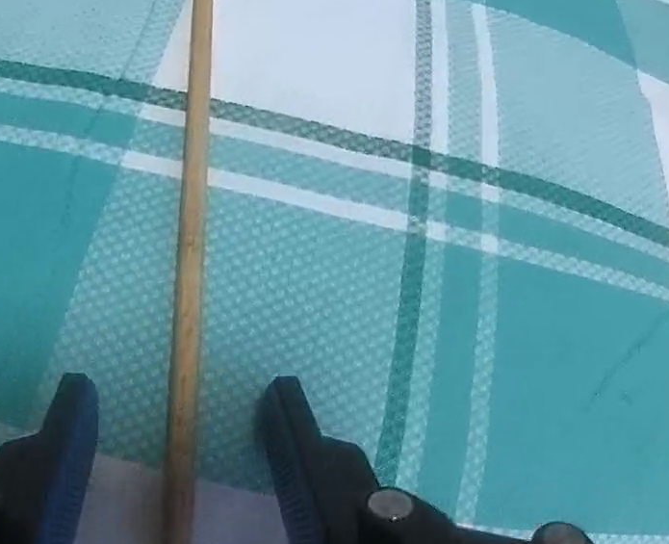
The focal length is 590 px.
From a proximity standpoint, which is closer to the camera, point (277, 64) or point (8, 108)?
point (8, 108)

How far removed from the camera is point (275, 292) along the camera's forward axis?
5.42 inches

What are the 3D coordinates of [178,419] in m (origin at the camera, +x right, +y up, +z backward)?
(-0.032, -0.032, -0.120)

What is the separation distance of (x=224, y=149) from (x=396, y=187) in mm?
47

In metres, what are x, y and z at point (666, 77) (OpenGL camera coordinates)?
(0.149, 0.077, -0.217)

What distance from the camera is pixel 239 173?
0.148 metres

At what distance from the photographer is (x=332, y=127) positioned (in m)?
0.161

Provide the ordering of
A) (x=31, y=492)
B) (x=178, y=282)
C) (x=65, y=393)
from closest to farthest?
(x=31, y=492), (x=65, y=393), (x=178, y=282)

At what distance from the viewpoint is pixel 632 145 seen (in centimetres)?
19.1

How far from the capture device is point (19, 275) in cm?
12.2

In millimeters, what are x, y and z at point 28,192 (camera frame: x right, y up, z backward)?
(-75, 20, -131)

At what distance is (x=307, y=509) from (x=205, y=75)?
0.121 m

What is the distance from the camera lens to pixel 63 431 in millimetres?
90

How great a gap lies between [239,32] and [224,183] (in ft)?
0.182

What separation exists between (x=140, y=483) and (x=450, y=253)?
94 mm

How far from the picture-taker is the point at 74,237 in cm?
13.0

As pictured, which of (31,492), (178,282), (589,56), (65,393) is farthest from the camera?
(589,56)

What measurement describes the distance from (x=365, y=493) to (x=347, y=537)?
10 millimetres

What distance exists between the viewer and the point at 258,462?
4.78 inches

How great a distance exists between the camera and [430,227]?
0.510 feet

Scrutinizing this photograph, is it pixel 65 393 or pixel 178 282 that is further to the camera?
pixel 178 282

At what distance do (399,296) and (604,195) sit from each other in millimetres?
84

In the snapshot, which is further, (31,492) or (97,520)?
(97,520)
